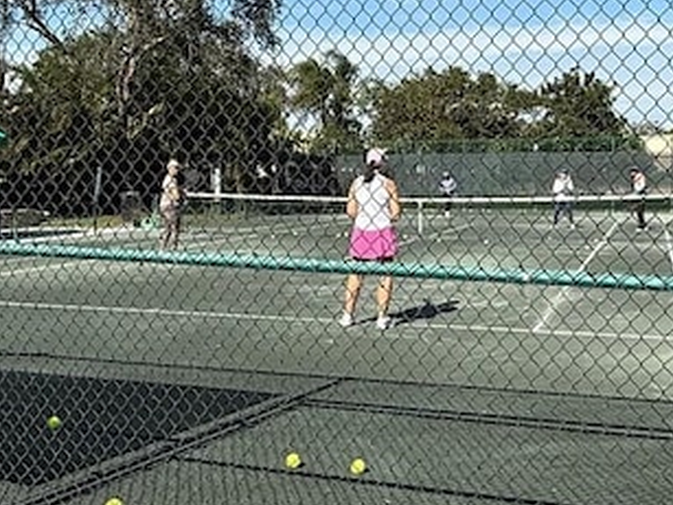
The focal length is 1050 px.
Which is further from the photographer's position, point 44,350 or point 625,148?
point 44,350

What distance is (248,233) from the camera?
10.8 m

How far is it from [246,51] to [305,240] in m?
5.16

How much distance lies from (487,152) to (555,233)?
6.54 metres

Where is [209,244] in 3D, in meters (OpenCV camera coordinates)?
(-1.71, -0.11, 14.15)

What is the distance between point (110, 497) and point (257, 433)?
4.73 ft

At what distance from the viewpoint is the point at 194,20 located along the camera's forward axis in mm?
10148

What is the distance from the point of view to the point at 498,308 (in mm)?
12791

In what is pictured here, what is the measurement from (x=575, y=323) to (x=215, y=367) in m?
4.62

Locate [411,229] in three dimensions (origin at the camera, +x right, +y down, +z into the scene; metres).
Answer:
(1.45, -0.45, 20.40)

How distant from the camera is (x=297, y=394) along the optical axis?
7642 millimetres

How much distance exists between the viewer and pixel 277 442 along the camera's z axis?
20.8 ft

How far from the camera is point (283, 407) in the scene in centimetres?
723

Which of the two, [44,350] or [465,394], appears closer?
[465,394]

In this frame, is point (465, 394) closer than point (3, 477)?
No

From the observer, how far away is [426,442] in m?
6.36

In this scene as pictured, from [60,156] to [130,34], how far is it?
2.02m

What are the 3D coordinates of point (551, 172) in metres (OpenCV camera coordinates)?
(1.21, -0.45, 5.89)

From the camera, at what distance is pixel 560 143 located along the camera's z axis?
5.11 meters

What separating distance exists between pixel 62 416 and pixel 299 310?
224 inches

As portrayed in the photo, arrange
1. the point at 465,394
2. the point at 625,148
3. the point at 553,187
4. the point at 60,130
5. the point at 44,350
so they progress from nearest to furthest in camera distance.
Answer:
the point at 625,148 < the point at 553,187 < the point at 465,394 < the point at 44,350 < the point at 60,130

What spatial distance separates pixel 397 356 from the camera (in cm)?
932

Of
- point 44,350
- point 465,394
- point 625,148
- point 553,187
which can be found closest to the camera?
point 625,148
